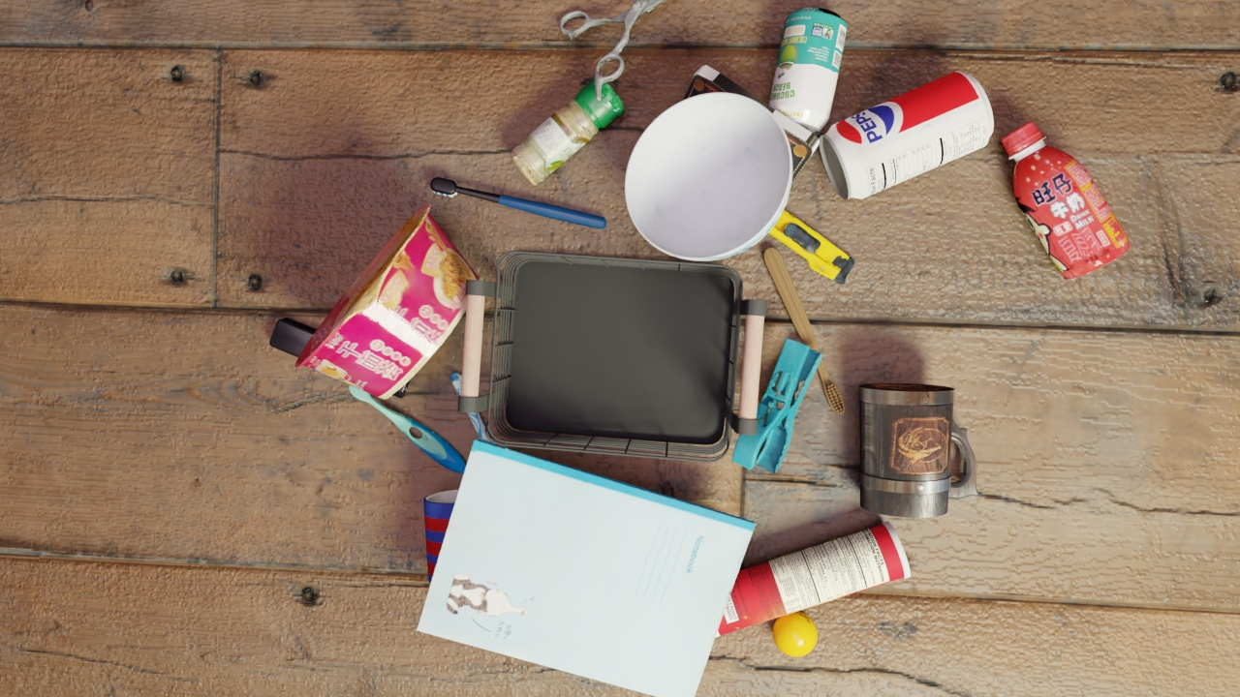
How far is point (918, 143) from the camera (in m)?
0.740
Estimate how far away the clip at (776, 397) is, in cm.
80.6
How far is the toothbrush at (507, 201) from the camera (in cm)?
82.6
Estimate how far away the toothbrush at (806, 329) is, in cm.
81.4
